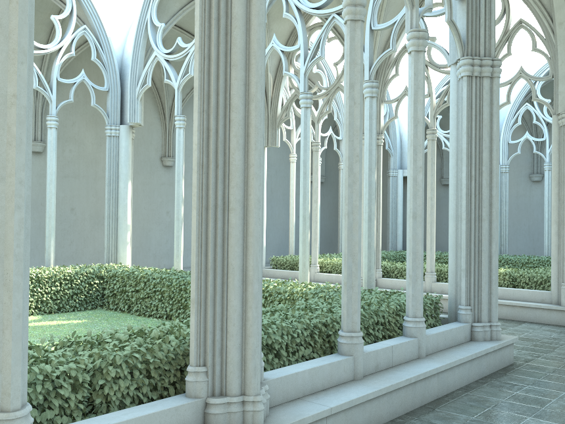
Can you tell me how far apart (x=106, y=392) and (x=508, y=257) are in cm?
1780

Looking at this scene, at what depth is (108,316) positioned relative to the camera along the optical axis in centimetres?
1088

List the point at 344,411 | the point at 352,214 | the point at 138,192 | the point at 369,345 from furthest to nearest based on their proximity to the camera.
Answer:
the point at 138,192 → the point at 369,345 → the point at 352,214 → the point at 344,411

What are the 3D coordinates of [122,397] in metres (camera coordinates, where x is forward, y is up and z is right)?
(4.16, -1.33, -1.15)

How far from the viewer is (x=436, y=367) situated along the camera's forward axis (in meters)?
6.12

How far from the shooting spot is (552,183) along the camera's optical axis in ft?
38.0

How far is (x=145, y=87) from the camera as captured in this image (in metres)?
12.8

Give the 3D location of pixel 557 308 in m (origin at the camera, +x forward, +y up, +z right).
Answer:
(11.14, -1.83, 5.22)

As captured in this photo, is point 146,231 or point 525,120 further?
point 525,120

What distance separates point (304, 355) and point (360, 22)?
327cm

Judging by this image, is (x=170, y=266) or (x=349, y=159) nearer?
(x=349, y=159)

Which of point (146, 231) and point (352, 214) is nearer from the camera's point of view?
point (352, 214)

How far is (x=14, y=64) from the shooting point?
124 inches

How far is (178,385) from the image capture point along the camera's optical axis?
4.47 m

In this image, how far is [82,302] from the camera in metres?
11.6

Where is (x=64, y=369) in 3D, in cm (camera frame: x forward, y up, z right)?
(379, -103, -143)

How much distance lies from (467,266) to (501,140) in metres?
14.4

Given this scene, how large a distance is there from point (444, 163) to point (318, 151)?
12638 mm

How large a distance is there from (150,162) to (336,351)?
14351 mm

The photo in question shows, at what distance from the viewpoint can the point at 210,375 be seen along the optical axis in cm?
417

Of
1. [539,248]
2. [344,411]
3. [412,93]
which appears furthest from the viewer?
[539,248]

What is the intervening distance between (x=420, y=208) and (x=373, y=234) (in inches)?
93.6

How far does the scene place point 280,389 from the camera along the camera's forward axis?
4.76m
